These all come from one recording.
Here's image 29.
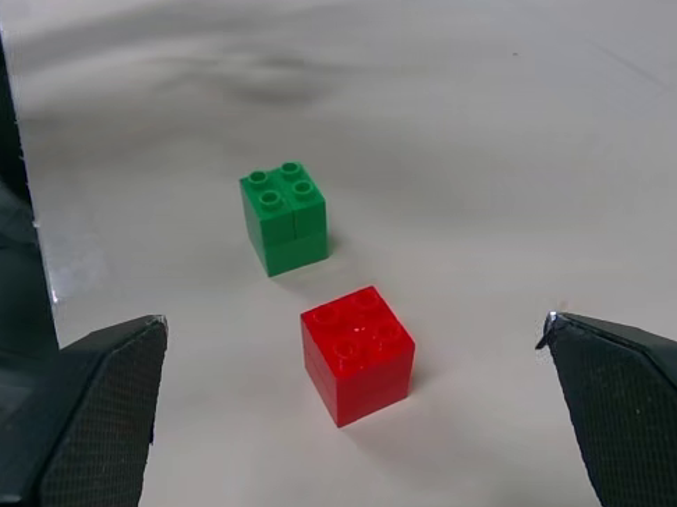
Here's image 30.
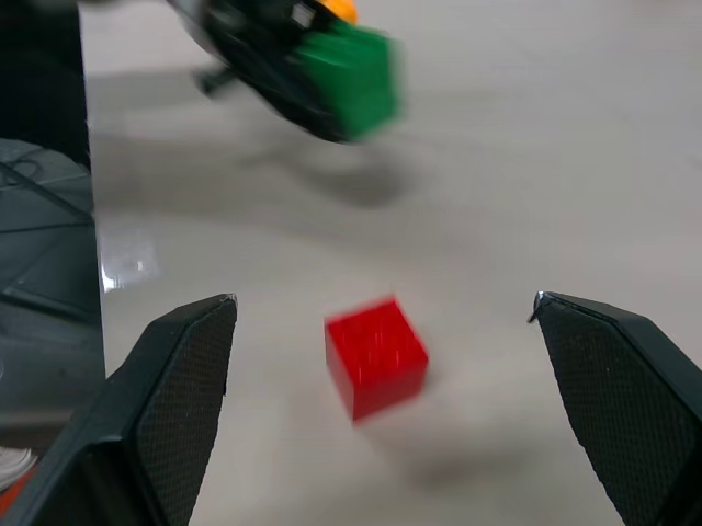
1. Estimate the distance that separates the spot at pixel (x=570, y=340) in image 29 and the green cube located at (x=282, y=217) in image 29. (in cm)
15.8 centimeters
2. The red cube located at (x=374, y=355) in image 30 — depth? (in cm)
16.1 centimeters
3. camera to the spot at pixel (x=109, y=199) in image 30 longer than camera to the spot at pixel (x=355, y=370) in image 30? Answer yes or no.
Yes
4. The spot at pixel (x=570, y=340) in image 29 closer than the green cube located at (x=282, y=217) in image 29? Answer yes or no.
Yes
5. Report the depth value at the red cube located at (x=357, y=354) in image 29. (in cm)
18.3 centimeters
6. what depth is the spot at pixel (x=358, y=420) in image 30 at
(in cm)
17.4 centimeters
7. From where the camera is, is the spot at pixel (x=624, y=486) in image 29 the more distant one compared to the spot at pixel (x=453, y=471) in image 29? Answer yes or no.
No
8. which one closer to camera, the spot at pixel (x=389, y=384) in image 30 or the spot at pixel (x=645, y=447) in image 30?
The spot at pixel (x=645, y=447) in image 30
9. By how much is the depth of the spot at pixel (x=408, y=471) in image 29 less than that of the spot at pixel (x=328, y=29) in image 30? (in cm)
4.3 centimeters
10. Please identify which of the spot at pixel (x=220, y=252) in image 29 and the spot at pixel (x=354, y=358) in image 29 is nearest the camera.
The spot at pixel (x=354, y=358) in image 29
